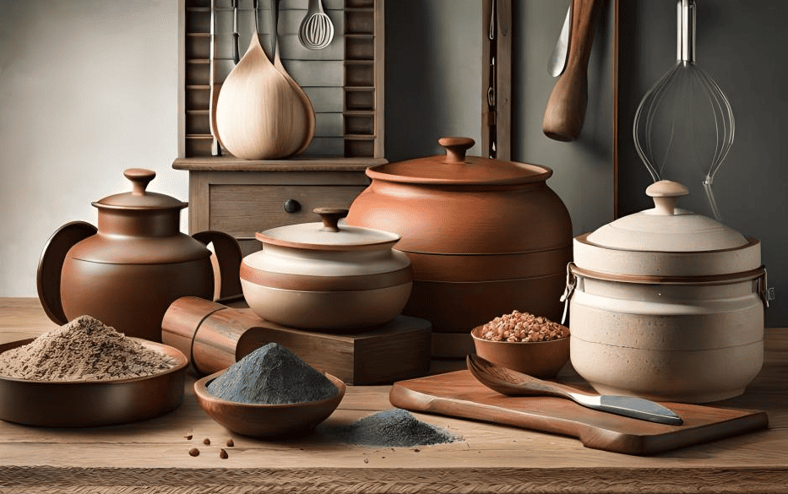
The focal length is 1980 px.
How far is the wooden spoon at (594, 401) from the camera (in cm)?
207.8
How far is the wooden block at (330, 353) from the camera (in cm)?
219.4
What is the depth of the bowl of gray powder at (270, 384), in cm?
199.1
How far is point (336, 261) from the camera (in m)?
2.18
